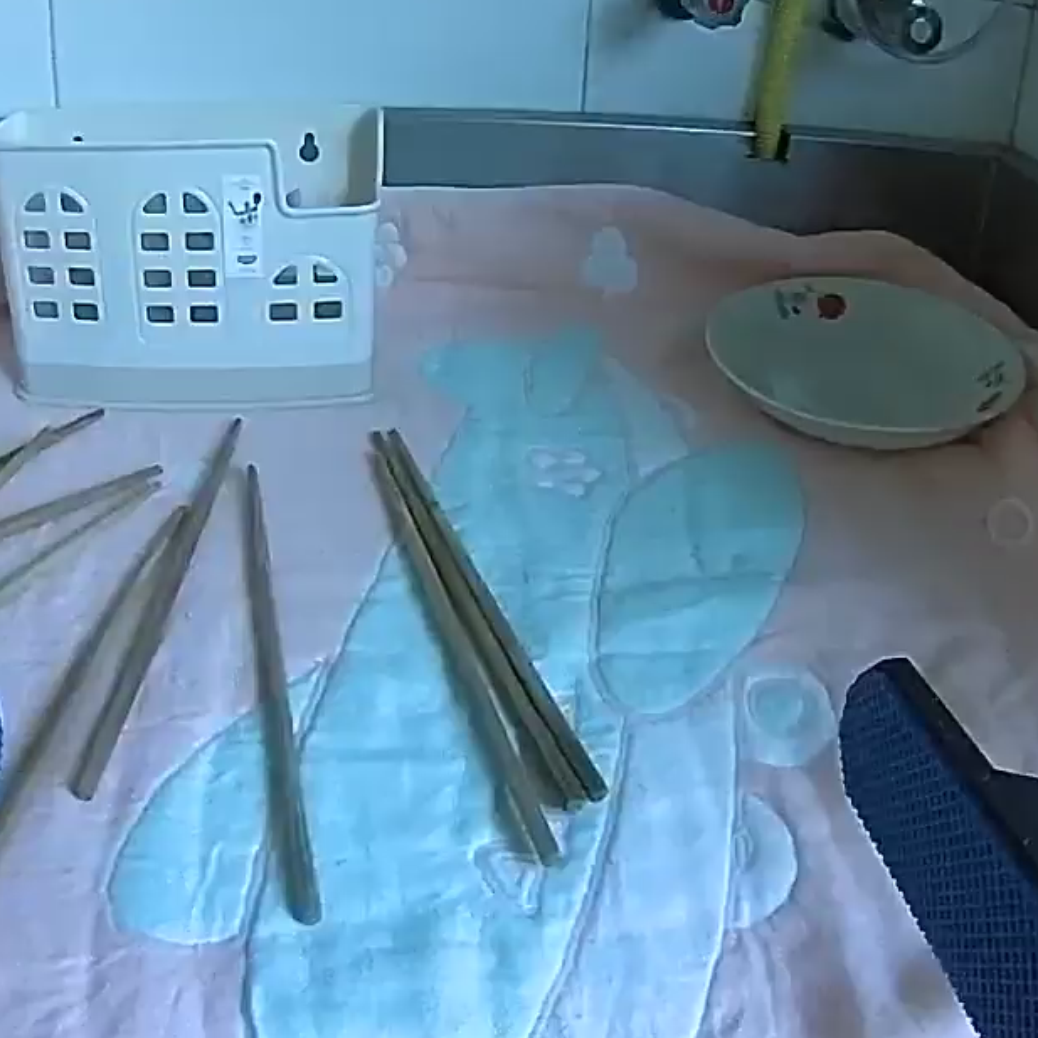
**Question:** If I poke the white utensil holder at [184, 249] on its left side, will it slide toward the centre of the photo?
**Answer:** yes

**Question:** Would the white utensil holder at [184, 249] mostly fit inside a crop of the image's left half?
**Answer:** yes

